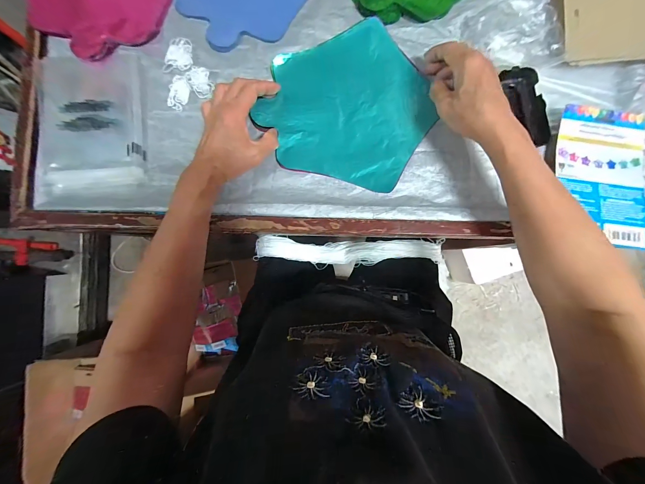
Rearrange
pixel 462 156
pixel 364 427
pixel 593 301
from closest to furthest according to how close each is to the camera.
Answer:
pixel 364 427 → pixel 593 301 → pixel 462 156

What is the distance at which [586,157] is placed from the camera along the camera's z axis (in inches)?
14.37

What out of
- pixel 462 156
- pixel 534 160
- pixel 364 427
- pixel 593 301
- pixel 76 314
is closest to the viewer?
pixel 364 427

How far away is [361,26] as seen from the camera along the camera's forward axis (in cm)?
39.2

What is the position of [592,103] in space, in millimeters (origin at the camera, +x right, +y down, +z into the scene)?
(372, -191, 374)

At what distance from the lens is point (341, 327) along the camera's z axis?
337mm

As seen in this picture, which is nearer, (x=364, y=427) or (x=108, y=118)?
(x=364, y=427)

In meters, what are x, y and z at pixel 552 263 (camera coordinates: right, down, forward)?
(0.240, 0.023, 0.284)

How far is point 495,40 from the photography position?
1.261 feet

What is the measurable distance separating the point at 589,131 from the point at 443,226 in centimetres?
23.4

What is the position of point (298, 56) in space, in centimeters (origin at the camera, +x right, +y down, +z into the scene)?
(-3.4, -26.7, 39.3)

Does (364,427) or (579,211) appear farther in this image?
(579,211)

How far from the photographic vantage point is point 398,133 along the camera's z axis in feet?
1.27

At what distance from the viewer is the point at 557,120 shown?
1.212 ft

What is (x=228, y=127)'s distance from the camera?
1.086 feet

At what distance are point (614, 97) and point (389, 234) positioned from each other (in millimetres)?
373

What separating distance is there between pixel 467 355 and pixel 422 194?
945 millimetres

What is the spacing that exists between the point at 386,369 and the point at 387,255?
0.33 meters

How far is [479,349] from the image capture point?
1.05 metres

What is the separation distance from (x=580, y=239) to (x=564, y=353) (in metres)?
0.12

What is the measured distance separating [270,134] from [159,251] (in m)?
0.20

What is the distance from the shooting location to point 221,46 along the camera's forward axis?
0.40m

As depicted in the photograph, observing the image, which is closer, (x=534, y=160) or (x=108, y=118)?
(x=534, y=160)
